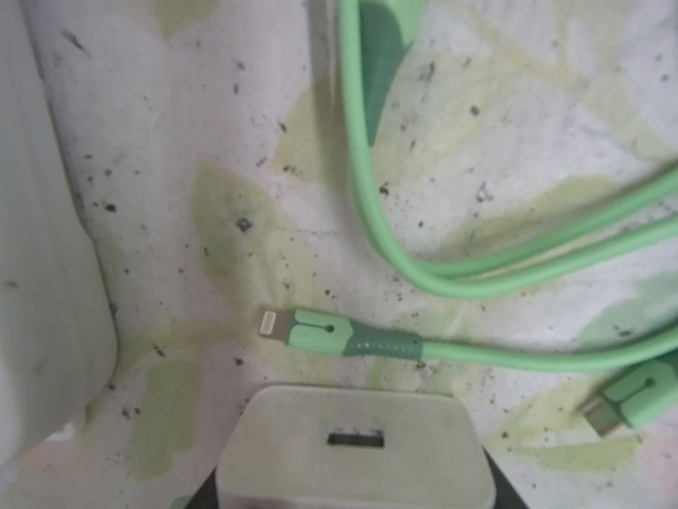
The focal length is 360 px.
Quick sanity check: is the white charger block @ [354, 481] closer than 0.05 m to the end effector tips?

Yep.

